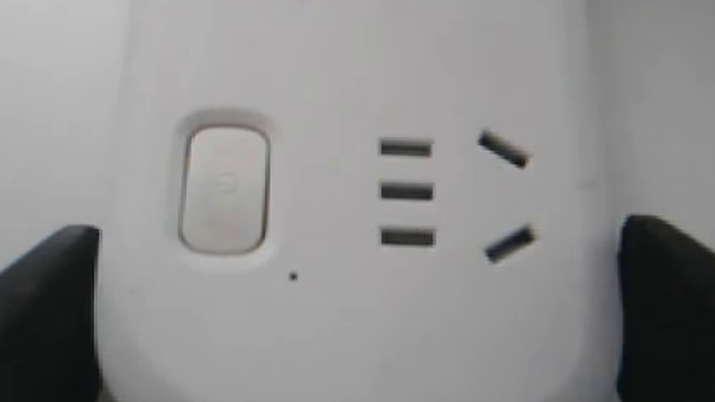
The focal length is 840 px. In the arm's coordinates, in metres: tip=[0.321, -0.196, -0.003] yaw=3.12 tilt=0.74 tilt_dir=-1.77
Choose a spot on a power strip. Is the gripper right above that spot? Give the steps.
Power strip: at (360, 254)
Going straight down, the gripper lands at: (363, 316)
Error right in the picture ≈ -0.003 m
Error up in the picture ≈ 0.006 m
Picture right, in the arm's axes = (cos(yaw), sin(yaw)) = (cos(3.12), sin(3.12)) = (-1.000, 0.022)
Picture up, in the arm's axes = (-sin(yaw), cos(yaw)) = (-0.022, -1.000)
Move = error right * picture right + error up * picture up = -0.003 * (-1.000, 0.022) + 0.006 * (-0.022, -1.000) = (0.003, -0.006) m
Goal = tip + move = (0.321, -0.196) + (0.003, -0.006) = (0.324, -0.202) m
Distance to move = sqrt(0.003^2 + (-0.006)^2) = 0.007 m
Lined up (within 0.02 m)? 0.007 < 0.02, so yes
